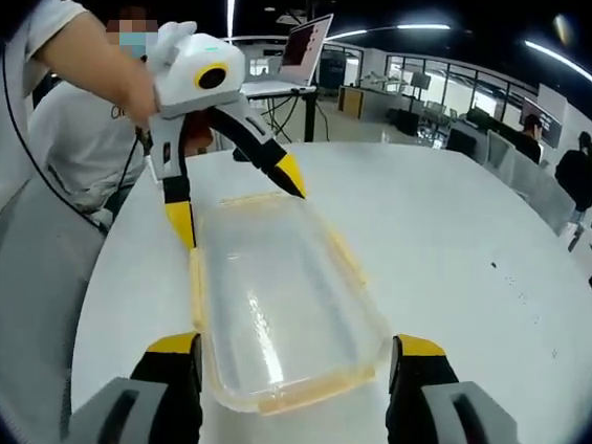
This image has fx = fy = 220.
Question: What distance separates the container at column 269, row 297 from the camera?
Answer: Close to 18.3cm.

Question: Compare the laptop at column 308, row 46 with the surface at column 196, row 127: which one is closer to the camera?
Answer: The surface at column 196, row 127, by the look of it.

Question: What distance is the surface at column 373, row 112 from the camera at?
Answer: It's 377.3cm away.

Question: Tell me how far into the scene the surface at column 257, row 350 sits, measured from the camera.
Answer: 14.3cm, roughly.

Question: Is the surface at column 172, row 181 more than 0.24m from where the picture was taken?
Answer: Nope.

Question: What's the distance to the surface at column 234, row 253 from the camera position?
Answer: Its depth is about 23.9cm.

